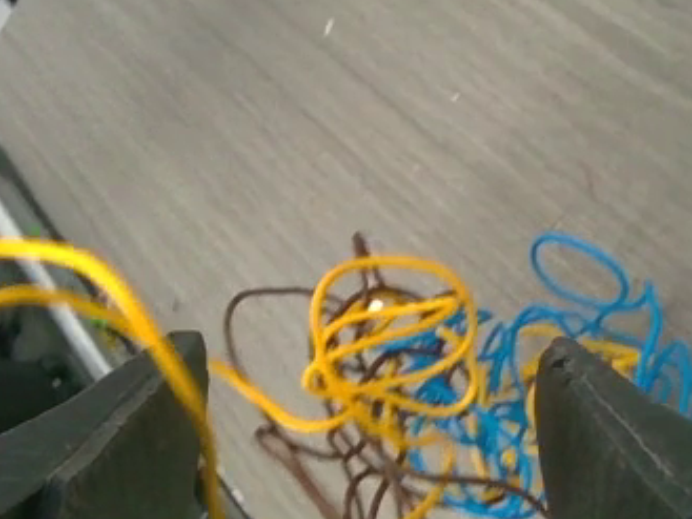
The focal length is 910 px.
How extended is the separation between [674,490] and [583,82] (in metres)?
0.250

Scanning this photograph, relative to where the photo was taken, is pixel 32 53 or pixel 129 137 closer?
pixel 129 137

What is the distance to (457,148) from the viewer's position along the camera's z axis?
337 millimetres

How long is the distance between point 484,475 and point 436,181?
0.109m

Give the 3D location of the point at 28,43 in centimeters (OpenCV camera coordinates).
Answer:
(-18.0, -12.4, 52.3)

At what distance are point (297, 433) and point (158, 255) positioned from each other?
11.8 centimetres

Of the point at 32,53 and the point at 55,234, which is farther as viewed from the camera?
the point at 32,53

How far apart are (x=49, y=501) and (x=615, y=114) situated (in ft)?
0.850

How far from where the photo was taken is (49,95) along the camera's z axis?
0.501m

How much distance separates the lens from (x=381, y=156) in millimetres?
358

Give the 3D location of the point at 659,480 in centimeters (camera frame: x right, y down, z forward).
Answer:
(3.0, 2.1, 8.5)

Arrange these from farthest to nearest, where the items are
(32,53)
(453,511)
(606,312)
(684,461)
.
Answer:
(32,53) > (453,511) > (606,312) > (684,461)

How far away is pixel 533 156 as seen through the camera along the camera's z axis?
0.318 m

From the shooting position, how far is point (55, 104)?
49.5 cm

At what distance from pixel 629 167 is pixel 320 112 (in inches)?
5.42

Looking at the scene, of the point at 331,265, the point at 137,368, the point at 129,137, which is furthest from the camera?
the point at 129,137

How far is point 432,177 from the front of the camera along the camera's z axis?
342mm

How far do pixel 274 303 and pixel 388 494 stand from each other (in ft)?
0.308

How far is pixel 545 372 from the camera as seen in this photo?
13.6cm

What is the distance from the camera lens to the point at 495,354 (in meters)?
0.312

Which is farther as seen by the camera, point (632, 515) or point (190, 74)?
point (190, 74)

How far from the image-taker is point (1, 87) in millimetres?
531

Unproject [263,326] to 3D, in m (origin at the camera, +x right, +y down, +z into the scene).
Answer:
(-0.033, 0.028, 0.379)
